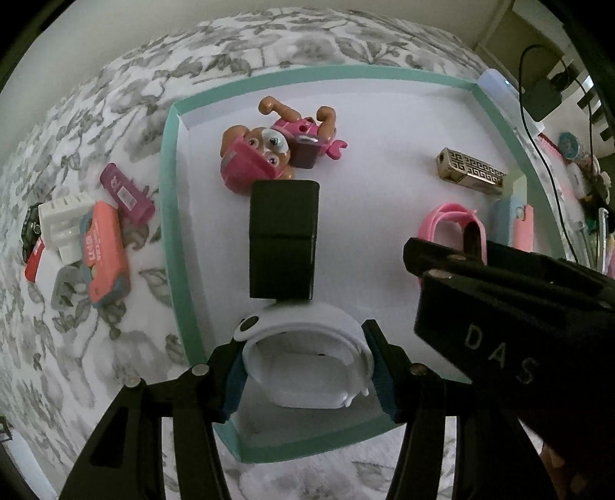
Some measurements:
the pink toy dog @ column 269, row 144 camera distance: 11 centimetres
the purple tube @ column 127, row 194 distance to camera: 13 centimetres
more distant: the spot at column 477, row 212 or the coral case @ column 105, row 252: the spot at column 477, row 212
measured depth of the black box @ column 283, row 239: 9 centimetres
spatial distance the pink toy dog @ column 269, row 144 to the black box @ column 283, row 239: 5 centimetres
